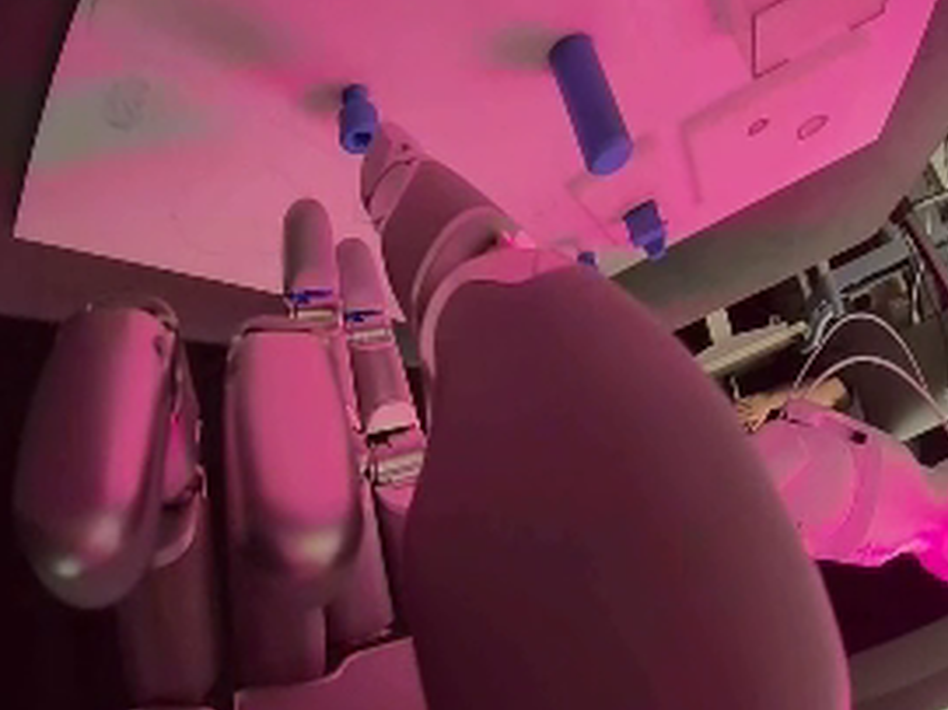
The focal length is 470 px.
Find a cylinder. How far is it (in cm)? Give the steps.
Location: (575, 68)
Opposite edges: (564, 36), (614, 171)
Span in pixels = √((614 - 564)² + (171 - 36)²) = 144 px
Physical span ≈ 4.2 cm
Distance from the camera = focal length · physical span / span in pixels = 470 · 4.2 / 144 = 13.7 cm
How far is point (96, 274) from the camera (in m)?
0.18
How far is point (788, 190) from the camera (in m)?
0.34
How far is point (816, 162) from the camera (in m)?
0.29
